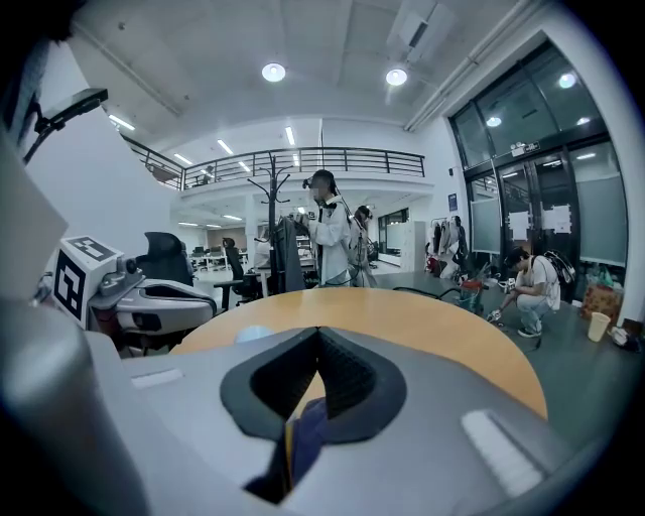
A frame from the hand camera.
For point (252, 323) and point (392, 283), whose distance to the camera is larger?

point (392, 283)

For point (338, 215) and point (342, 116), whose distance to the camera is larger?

point (342, 116)

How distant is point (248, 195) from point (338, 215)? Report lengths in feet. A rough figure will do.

approx. 11ft

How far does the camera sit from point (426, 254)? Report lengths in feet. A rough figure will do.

approx. 12ft

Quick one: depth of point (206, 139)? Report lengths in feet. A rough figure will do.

approx. 12ft

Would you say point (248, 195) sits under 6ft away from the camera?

no

